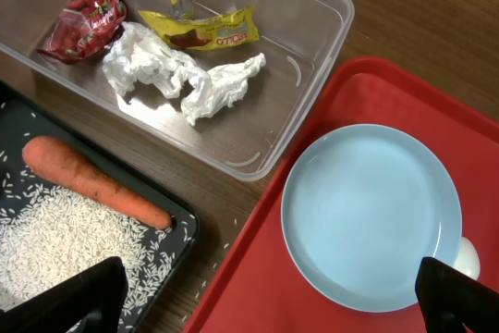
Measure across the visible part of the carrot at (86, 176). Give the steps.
True size ≈ 14.7 cm
Edge pixels: (25, 146), (170, 218)
Size in pixels = √((170 - 25)² + (218 - 146)²) = 162 px
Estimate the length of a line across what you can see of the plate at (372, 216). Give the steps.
True size ≈ 18.5 cm
Edge pixels: (308, 281), (431, 152)
Size in pixels = √((431 - 308)² + (281 - 152)²) = 178 px
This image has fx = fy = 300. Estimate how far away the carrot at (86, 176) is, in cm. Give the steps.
Distance from the camera = focal length · true size / size in pixels = 300 · 14.7 / 162 = 27.2 cm
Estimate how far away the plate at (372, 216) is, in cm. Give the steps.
Distance from the camera = focal length · true size / size in pixels = 300 · 18.5 / 178 = 31.2 cm
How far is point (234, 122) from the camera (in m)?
0.33
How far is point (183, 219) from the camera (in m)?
0.30
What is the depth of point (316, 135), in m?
0.33
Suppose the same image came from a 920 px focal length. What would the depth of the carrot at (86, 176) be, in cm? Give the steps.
Distance from the camera = focal length · true size / size in pixels = 920 · 14.7 / 162 = 83.5 cm
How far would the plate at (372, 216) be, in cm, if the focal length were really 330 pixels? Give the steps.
Distance from the camera = focal length · true size / size in pixels = 330 · 18.5 / 178 = 34.3 cm
